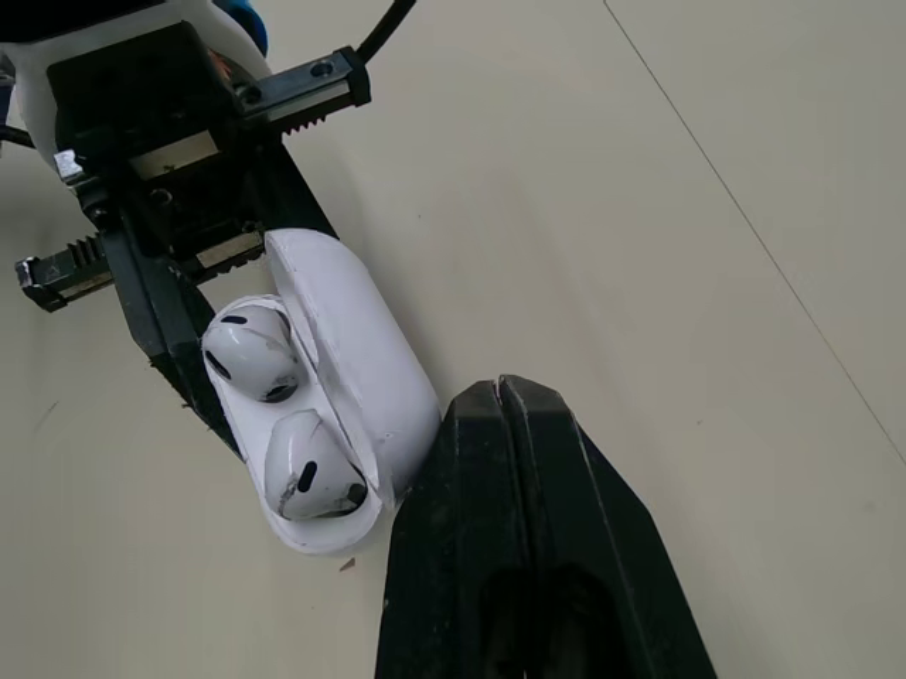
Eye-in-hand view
- grip width for the white earbud near (313, 481): 14 mm.
- the white earbud near (313, 481) depth: 86 mm.
